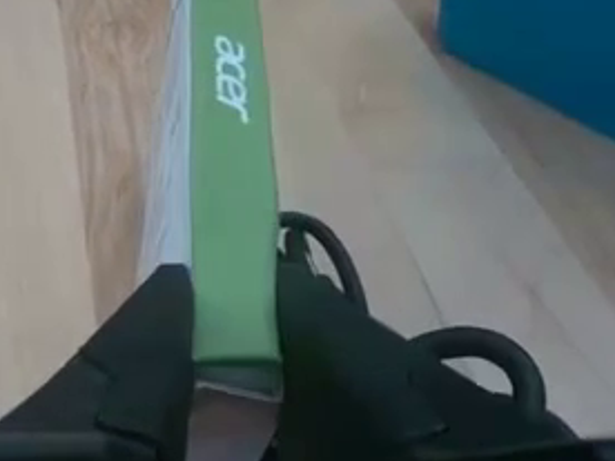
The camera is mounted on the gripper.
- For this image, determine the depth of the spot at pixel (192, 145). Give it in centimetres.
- 11.2 cm
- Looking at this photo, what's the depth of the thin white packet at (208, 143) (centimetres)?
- 11.3 cm
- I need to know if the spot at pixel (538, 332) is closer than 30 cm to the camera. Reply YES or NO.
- YES
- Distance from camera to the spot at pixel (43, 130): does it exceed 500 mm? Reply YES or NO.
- NO
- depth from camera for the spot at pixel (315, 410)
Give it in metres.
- 0.083 m
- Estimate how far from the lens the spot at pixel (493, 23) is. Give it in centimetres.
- 25.5 cm
